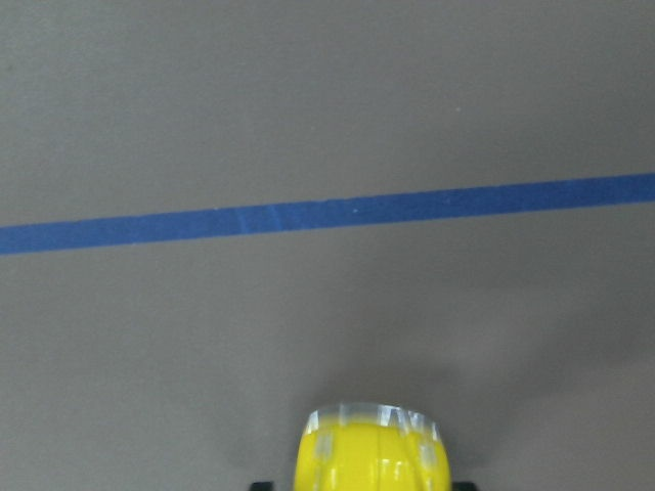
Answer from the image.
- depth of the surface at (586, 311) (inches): 6.6
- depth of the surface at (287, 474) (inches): 6.6
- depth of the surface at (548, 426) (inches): 6.6
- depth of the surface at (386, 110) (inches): 6.8
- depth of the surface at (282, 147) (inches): 6.8
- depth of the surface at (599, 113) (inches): 6.7
